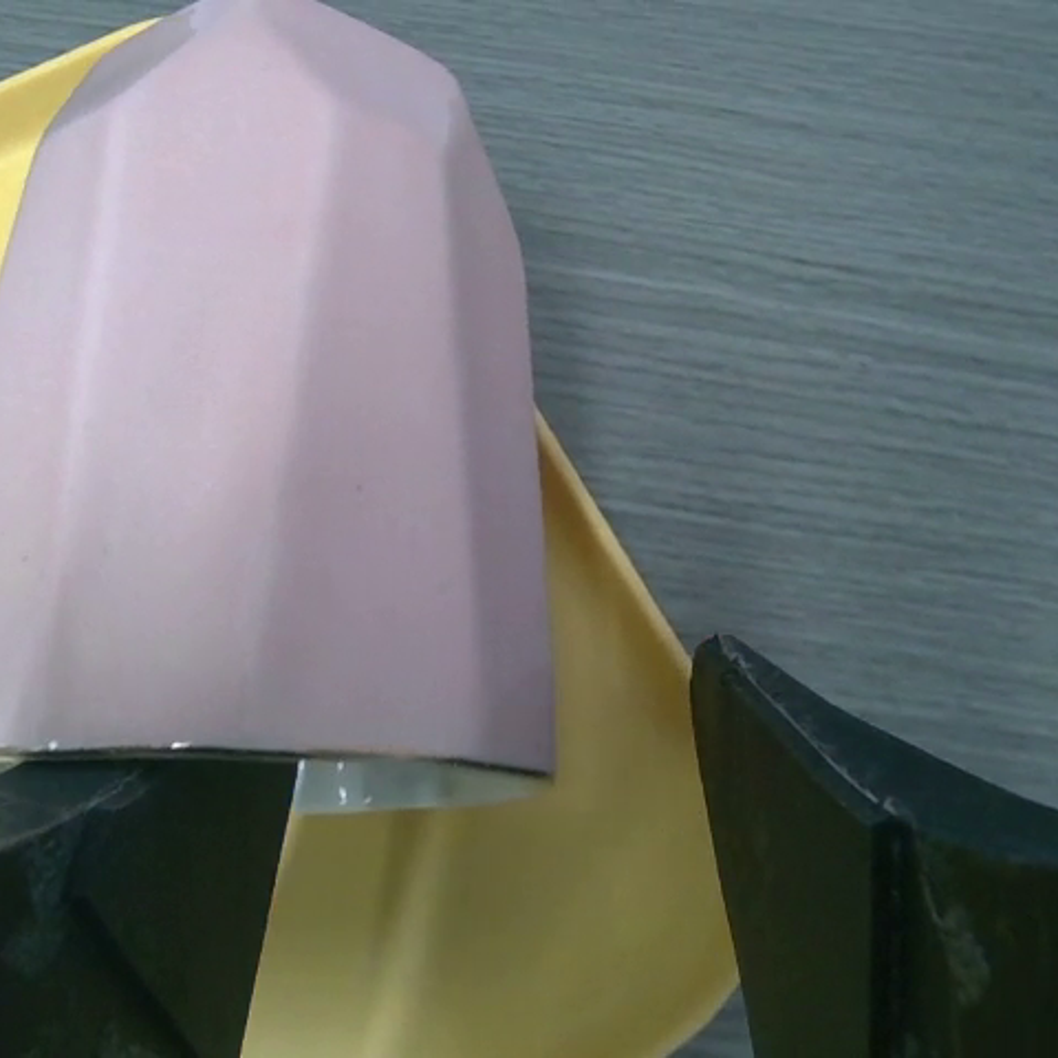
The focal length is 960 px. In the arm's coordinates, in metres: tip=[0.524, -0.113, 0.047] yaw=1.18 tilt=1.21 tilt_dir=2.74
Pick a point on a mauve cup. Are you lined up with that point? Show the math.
Mauve cup: at (230, 556)
Where the gripper would land if lowered straight down: (494, 656)
Offset right in the picture ≈ -0.029 m
Offset up in the picture ≈ 0.000 m
Picture right, in the arm's axes = (cos(yaw), sin(yaw)) = (cos(1.18), sin(1.18)) = (0.381, 0.925)
Picture up, in the arm's axes = (-sin(yaw), cos(yaw)) = (-0.925, 0.381)
Move = offset right × picture right + offset up × picture up = -0.029 × (0.381, 0.925) + 0.000 × (-0.925, 0.381) = (-0.011, -0.027) m
Goal = tip + move = (0.524, -0.113) + (-0.011, -0.027) = (0.513, -0.140) m
Distance to move = √((-0.011)² + (-0.027)²) = 0.029 m
Lined up (within 0.02 m)? 0.029 ≥ 0.02, so no
